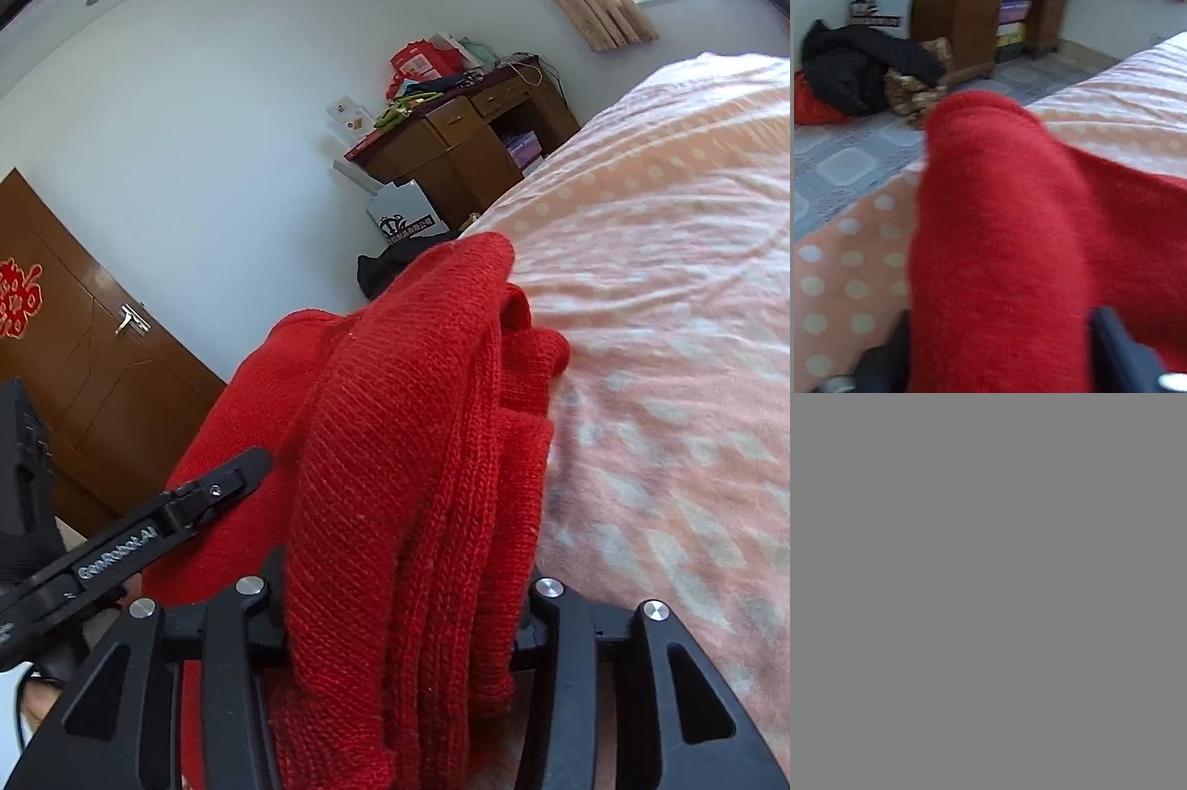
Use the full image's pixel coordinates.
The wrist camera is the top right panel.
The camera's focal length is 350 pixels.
**Along the viewing direction, how far away is the point at <832, 144> in millimeters?**
1139

**The point at <867, 373> and the point at <861, 2>: which one is nearer to the camera?**
point at <867, 373>

**does the point at <1101, 370> exceed 50 millimetres in distance from the camera**
Yes.

**Work out how far the point at <806, 256> is from the camera's viewpoint. Report lengths in millimeters.**
132

**Is the gap between the camera and the point at <1147, 54> smaller than 300 millimetres?**
No.

**Depth of the point at <1090, 59> from the viewer in millimeters?**
2127

